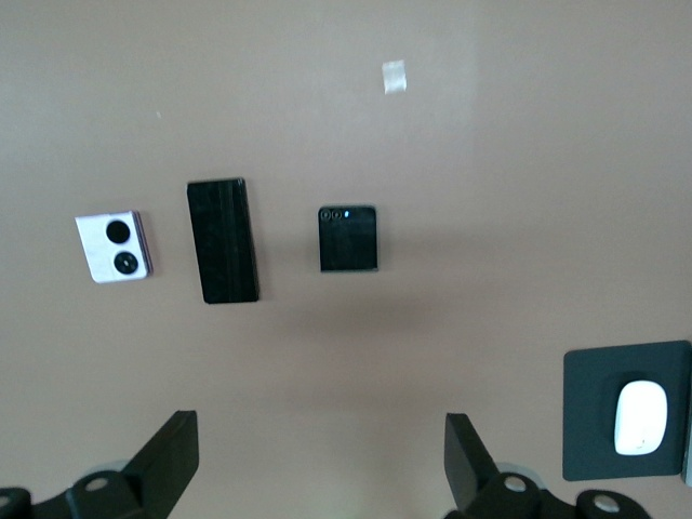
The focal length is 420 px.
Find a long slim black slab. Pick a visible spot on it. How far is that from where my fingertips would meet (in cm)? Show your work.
Where the fingertips would meet: pixel (323, 422), depth ≈ 16.4 cm
Long slim black slab: pixel (222, 241), depth ≈ 52.4 cm
Forward = object depth − fingertip depth = 52.4 − 16.4 = 36.0 cm
Right of the fingertips ≈ -14.9 cm
Down from the fingertips ≈ -9.0 cm
Straight-line distance = √(forward² + right² + down²) = √(36.0² + (-14.9)² + (-9.0)²) = 40.0 cm
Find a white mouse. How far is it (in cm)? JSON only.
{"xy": [637, 415], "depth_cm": 54.6}
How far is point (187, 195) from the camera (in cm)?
51.2
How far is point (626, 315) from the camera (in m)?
0.531
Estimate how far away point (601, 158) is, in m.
0.483
